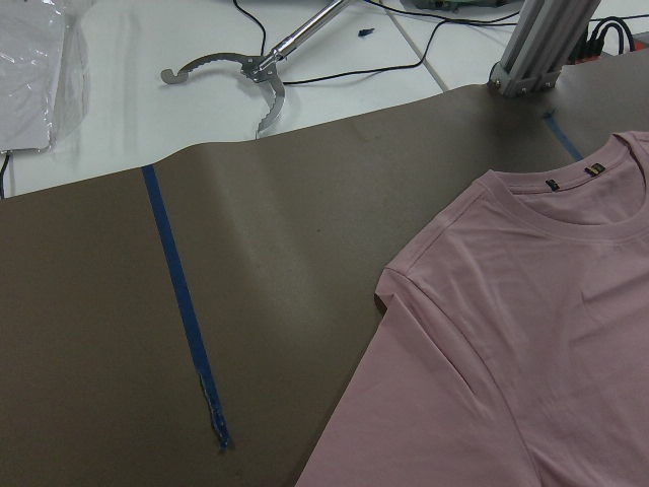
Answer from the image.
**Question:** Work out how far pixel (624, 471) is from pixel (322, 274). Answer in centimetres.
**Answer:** They're about 25.1 centimetres apart.

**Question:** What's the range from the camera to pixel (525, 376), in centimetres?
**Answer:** I'd estimate 34.8 centimetres.

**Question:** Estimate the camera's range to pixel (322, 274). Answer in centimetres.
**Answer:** Roughly 38.0 centimetres.

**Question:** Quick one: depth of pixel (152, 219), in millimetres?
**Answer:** Somewhere near 394 millimetres.

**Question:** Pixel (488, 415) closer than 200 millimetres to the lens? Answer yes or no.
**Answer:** No.

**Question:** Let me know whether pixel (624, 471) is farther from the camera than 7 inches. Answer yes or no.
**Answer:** Yes.

